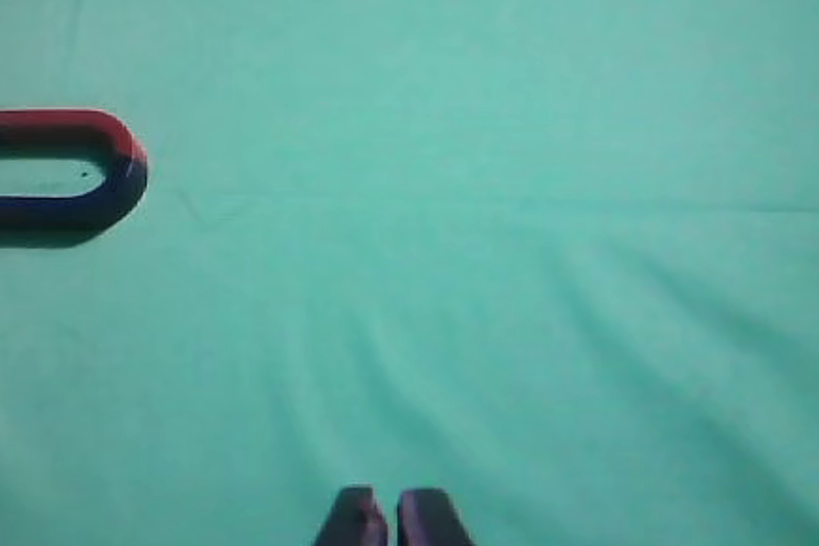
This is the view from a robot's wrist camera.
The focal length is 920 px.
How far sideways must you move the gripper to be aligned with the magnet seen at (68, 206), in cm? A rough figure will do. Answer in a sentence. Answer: With respect to the gripper tips, the lateral displacement of the magnet seen at (68, 206) is 16 cm to the left.
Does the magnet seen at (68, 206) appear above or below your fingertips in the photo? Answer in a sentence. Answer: In the photo, the magnet seen at (68, 206) is above the fingertips.
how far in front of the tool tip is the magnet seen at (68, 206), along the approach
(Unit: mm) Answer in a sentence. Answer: The remaining forward travel before the fingers are even with the magnet seen at (68, 206) is 354 mm.
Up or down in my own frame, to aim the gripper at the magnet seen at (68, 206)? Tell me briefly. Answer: Move the gripper down.
